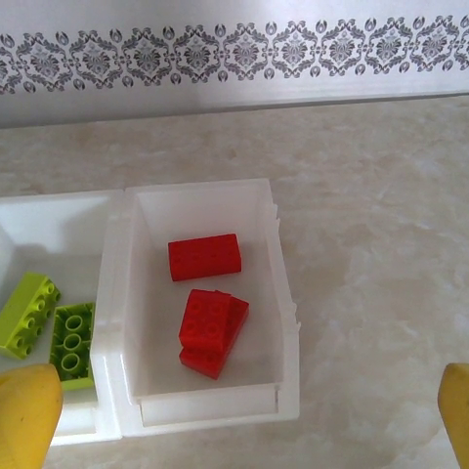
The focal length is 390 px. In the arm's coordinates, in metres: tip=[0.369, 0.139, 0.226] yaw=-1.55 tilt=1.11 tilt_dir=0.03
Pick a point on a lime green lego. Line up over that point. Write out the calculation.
Lime green lego: at (13, 334)
Going straight down, the gripper lands: below the image
Offset right in the image ≈ -0.184 m
Offset up in the image ≈ 0.091 m
Image right, in the arm's axes = (cos(yaw), sin(yaw)) = (cos(-1.55), sin(-1.55)) = (0.021, -1.000)
Image up, in the arm's axes = (-sin(yaw), cos(yaw)) = (1.000, 0.021)
Move = offset right · image right + offset up · image up = -0.184 · (0.021, -1.000) + 0.091 · (1.000, 0.021) = (0.087, 0.186) m
Target = tip + move = (0.369, 0.139) + (0.087, 0.186) = (0.456, 0.325) m
Distance to move = √(0.087² + 0.186²) = 0.205 m
Lined up before moving (within 0.02 m)? 0.205 ≥ 0.02, so no
